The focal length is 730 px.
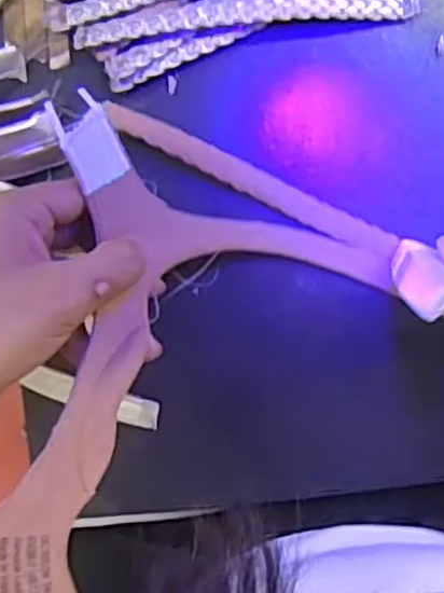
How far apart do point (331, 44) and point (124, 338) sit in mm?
177

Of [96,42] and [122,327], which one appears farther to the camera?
[96,42]

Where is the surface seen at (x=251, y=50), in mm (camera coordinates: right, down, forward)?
(15, -122, 358)

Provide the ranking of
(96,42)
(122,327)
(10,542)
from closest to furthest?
1. (10,542)
2. (122,327)
3. (96,42)

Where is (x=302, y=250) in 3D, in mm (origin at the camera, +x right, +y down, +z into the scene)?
(40, -23, 358)

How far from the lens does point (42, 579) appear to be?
9.48 inches

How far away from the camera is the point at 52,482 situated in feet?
0.861

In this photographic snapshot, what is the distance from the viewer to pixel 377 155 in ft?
1.183

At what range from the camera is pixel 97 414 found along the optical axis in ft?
0.938

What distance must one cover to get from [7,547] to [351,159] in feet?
0.759

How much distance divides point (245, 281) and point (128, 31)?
0.134m

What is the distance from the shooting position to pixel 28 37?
368mm

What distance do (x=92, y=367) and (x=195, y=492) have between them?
123mm

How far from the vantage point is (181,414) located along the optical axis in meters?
0.379

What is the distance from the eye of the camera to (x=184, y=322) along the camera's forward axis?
37.1 cm

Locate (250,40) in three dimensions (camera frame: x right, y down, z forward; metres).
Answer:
(0.014, -0.127, 0.357)

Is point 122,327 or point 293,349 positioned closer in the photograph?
point 122,327

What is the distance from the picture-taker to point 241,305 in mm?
371

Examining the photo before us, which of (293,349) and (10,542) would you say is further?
(293,349)

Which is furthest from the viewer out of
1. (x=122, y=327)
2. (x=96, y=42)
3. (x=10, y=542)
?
(x=96, y=42)

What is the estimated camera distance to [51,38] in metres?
0.364

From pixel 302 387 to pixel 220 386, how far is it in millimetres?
42

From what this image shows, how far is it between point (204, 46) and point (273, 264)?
0.369 feet
